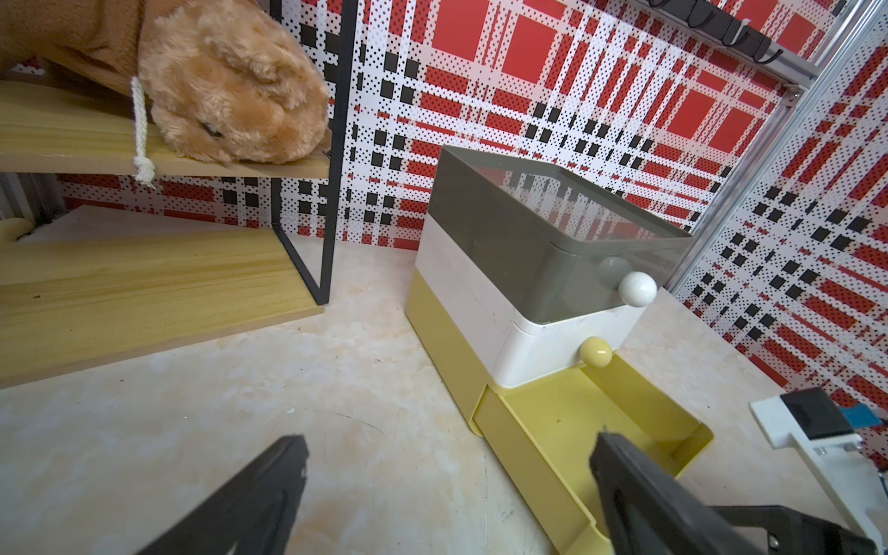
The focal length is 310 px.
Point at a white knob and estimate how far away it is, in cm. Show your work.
Location: (636, 290)
Endpoints: (625, 302), (650, 277)
Size in the image = √((650 - 625)² + (302 - 277)²) = 35 px
True size ≈ 2.8 cm
Depth = focal length × true size / size in the image = 310 × 2.8 / 35 = 24.8 cm
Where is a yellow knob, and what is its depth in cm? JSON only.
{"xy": [596, 353], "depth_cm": 29.3}
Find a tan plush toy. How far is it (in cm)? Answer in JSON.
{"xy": [236, 87], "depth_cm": 20.5}
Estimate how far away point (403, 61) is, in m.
0.454
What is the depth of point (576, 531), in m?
0.218
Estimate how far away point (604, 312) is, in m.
0.286
